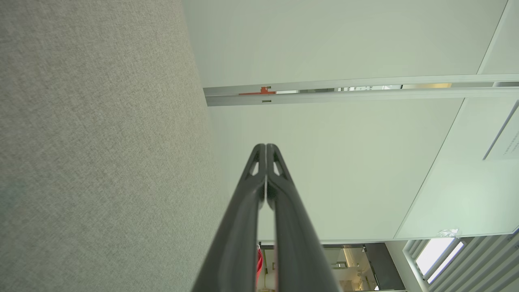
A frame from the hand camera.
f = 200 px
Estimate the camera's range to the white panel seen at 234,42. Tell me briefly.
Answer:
It's 25.2 in away.
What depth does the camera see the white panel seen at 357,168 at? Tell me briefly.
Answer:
It's about 35.4 in away.
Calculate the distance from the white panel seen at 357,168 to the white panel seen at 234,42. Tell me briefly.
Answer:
roughly 29.1 in
